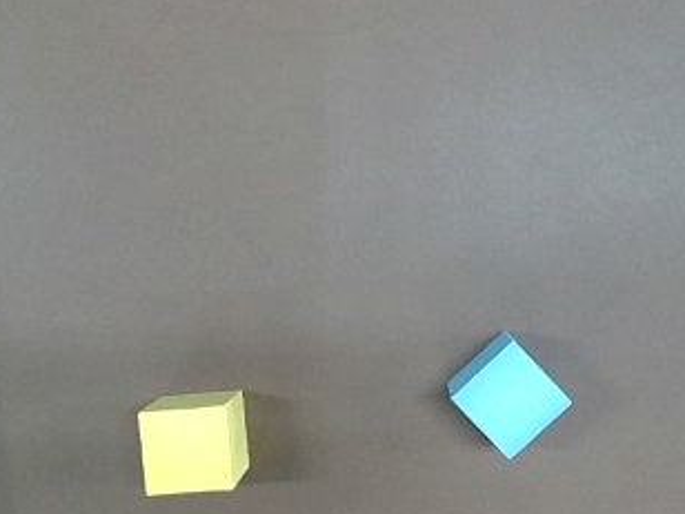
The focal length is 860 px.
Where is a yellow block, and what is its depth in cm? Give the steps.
Location: (190, 432)
Edges: (189, 394), (197, 489)
Size in the image = √((197 - 189)² + (489 - 394)²) = 95 px
True size ≈ 6.7 cm
Depth = focal length · true size / size in the image = 860 · 6.7 / 95 = 60.7 cm
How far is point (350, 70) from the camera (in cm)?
63.9
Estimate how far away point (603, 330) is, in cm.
64.6
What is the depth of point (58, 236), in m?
0.65
